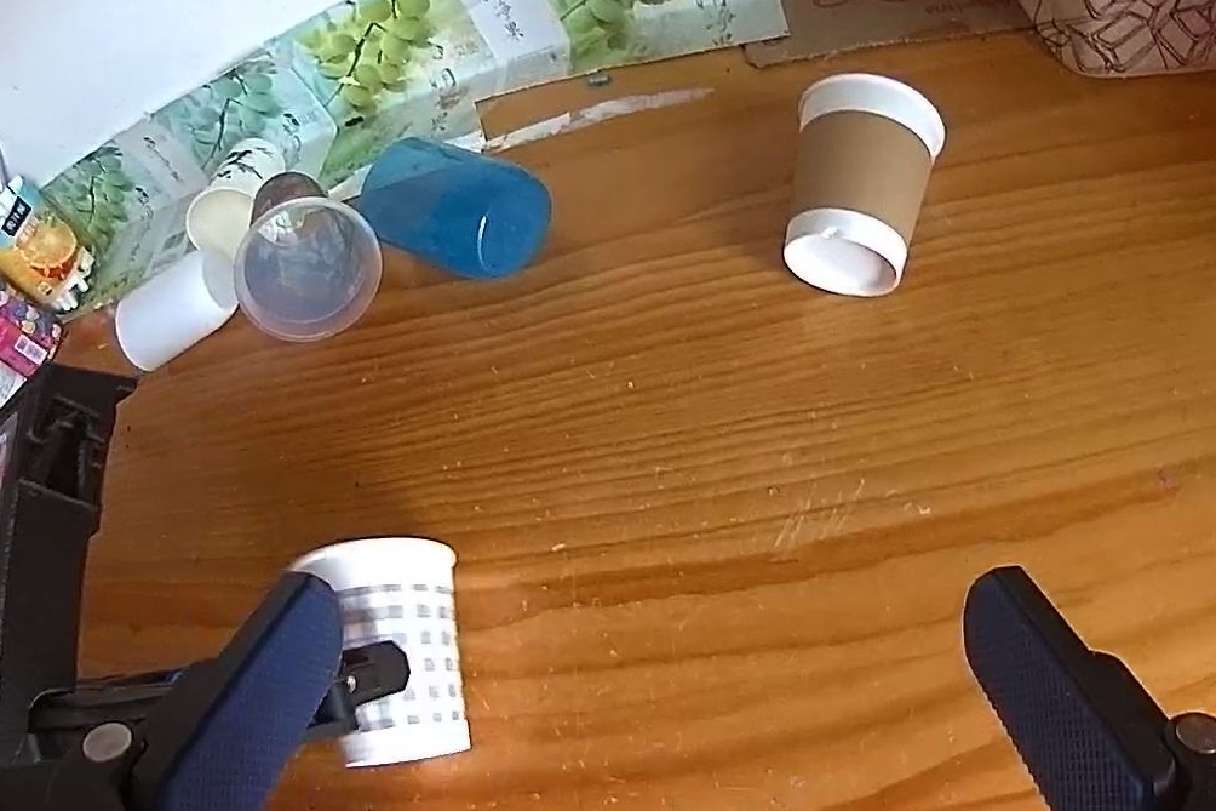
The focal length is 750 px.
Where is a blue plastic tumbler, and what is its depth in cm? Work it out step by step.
Position in the image: (465, 211)
Edges: (434, 262), (476, 153)
Apparent size = sqrt((476 - 434)**2 + (262 - 153)**2) = 117 px
Real size ~ 6.3 cm
Distance = focal length * real size / apparent size = 750 * 6.3 / 117 = 40.4 cm
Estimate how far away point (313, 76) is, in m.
0.52
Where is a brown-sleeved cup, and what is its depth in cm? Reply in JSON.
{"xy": [870, 135], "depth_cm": 30.8}
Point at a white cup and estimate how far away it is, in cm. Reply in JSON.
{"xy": [391, 583], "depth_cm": 26.2}
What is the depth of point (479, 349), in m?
0.39
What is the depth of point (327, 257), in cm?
43.1
